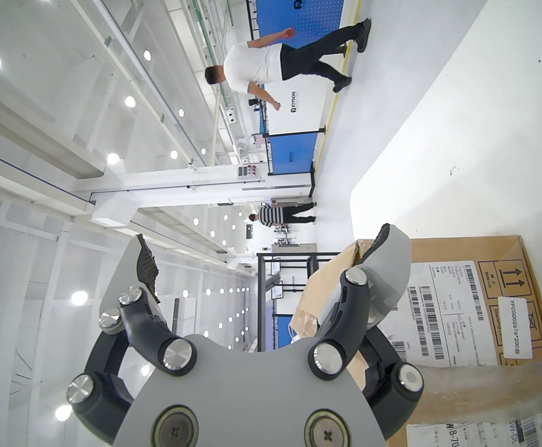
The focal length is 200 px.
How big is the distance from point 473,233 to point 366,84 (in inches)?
92.29

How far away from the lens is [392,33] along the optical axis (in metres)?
1.388

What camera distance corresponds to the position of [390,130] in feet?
5.160

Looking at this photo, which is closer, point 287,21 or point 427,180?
point 427,180

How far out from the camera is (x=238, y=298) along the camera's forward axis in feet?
22.737

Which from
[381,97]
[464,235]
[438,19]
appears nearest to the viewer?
[464,235]

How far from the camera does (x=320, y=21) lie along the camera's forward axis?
2.161 meters

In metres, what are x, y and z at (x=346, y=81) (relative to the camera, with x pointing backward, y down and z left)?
(-2.372, -1.664, -1.100)

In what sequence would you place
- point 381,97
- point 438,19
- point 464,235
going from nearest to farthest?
point 464,235 < point 438,19 < point 381,97

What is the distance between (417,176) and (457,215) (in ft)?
0.337

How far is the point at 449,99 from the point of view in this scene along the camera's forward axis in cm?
24.2

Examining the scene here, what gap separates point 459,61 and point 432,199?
0.182 m

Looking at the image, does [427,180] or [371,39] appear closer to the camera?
[427,180]

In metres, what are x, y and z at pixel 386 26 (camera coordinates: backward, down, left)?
(-1.451, -1.526, -1.042)

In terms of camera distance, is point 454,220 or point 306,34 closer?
point 454,220

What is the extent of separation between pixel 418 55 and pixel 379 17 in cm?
78.1

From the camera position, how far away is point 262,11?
6.879 feet

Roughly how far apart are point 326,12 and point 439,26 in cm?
169.5

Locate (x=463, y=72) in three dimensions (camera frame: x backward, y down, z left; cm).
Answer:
(-21.4, -17.8, -25.2)

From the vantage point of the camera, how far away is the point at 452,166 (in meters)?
0.251

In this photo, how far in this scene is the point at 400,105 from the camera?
1409 mm

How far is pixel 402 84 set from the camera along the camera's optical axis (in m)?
1.355

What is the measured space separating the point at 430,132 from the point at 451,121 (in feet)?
0.135
